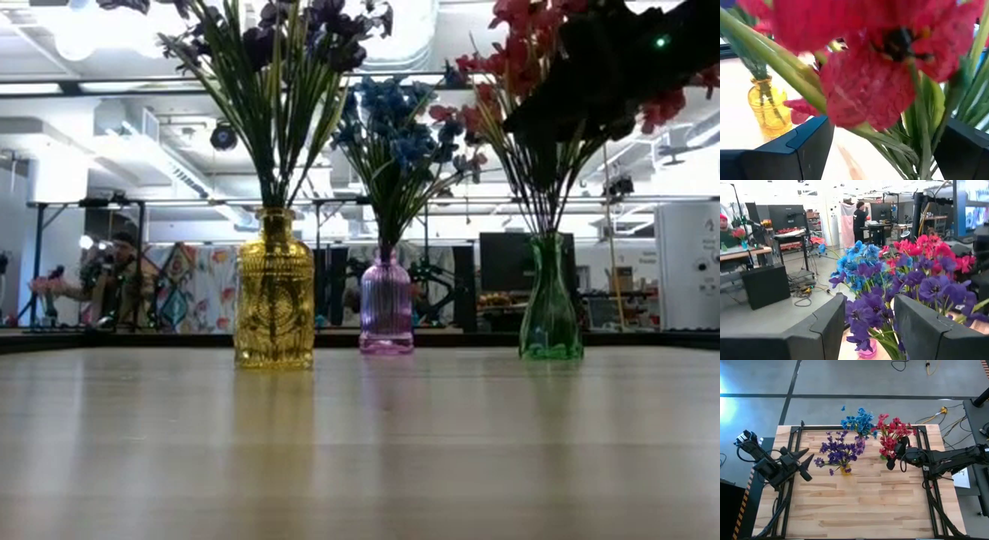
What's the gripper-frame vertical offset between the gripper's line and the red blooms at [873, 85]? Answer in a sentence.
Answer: The red blooms at [873, 85] are 1.3 inches up.
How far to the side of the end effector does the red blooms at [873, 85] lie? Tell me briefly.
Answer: Estimate: 0.3 inches left.
